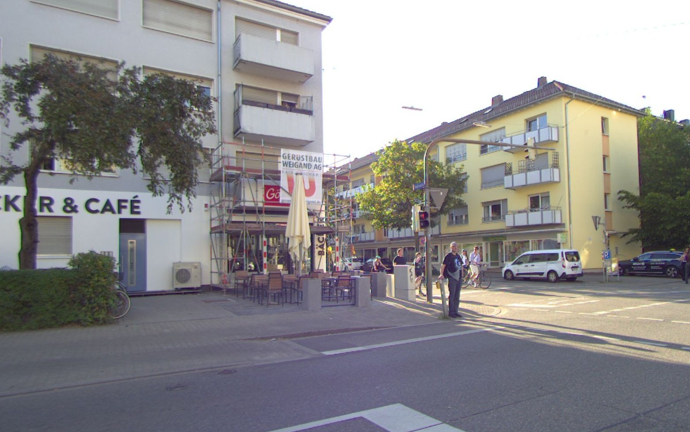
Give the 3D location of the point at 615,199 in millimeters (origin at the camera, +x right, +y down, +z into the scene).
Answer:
(20751, -1182, 32865)

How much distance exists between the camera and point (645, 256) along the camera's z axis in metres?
25.2

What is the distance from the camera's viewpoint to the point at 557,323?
8.61 meters

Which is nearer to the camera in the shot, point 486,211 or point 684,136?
point 684,136

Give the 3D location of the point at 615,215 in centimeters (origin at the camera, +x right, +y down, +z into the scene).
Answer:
(2070, 0, 3271)

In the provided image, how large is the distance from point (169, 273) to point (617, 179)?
32535mm

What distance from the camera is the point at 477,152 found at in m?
36.6

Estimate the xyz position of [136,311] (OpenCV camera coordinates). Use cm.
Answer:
(-530, 234, 1111)

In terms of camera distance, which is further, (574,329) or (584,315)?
(584,315)

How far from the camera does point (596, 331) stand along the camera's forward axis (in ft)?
24.9

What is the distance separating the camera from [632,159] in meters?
34.4

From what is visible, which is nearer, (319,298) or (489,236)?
(319,298)

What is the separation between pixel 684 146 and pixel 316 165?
25.8 m

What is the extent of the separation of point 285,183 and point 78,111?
328 inches

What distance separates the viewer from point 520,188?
3276 cm

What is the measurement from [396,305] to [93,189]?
455 inches

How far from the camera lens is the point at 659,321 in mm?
8709

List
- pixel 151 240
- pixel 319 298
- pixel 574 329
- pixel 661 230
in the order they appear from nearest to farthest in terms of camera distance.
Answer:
1. pixel 574 329
2. pixel 319 298
3. pixel 151 240
4. pixel 661 230

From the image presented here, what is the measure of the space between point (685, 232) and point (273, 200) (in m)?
25.7

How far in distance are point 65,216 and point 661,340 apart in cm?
1747

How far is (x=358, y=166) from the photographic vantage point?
54.0 meters

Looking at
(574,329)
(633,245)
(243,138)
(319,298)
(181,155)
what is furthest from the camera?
(633,245)

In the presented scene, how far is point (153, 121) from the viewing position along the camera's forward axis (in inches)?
381
